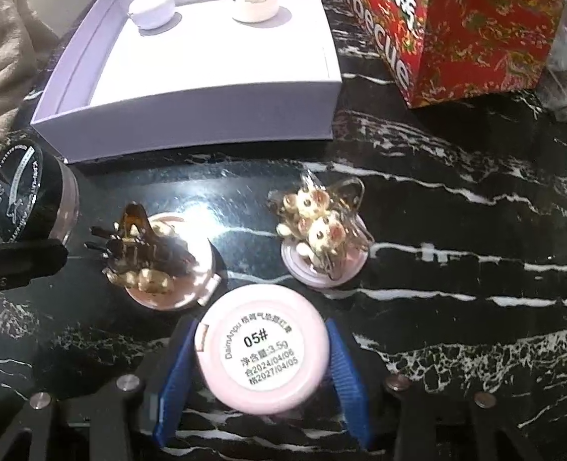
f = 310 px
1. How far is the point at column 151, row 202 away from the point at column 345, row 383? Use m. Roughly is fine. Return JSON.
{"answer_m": 0.18}
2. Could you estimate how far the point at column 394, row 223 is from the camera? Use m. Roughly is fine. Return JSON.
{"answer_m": 0.20}
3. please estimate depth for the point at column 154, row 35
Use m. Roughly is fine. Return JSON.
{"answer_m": 0.26}
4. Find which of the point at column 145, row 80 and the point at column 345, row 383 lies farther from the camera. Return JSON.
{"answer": "point at column 145, row 80"}
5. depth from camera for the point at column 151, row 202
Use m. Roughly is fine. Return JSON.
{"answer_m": 0.20}
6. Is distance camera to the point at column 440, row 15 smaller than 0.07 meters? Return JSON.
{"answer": false}
